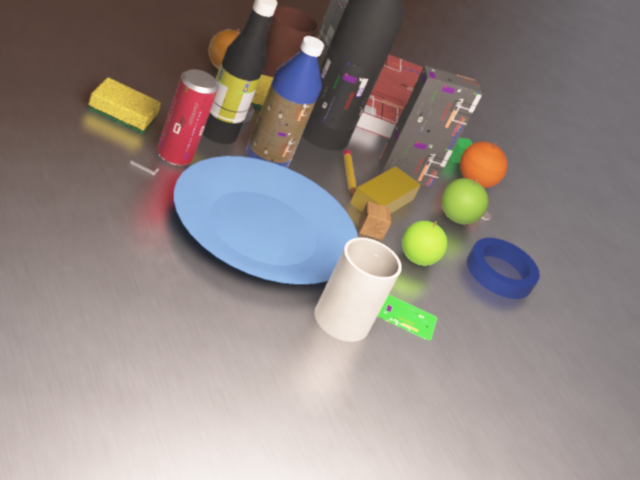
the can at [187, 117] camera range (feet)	5.1
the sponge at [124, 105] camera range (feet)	5.4
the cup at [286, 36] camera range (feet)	6.0
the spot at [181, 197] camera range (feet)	5.0
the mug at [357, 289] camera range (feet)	4.6
